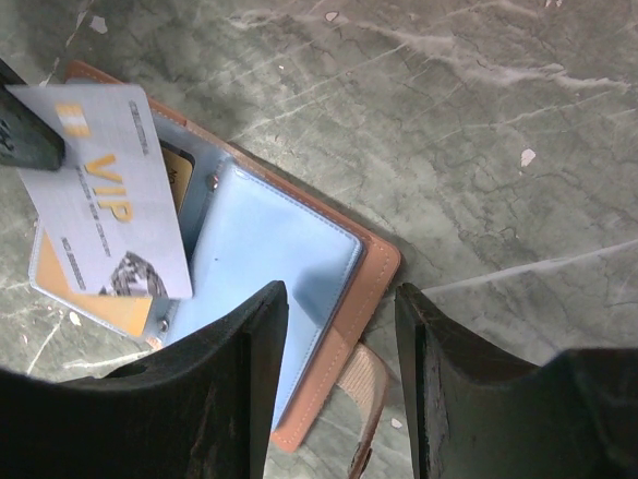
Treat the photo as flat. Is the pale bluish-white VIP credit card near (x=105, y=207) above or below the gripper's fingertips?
Above
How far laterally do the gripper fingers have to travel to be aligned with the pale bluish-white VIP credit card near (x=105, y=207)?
Left by 9.1 centimeters
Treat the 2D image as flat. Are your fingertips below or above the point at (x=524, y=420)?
Above
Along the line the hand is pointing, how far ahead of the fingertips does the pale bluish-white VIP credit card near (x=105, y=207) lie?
About 2.8 centimeters
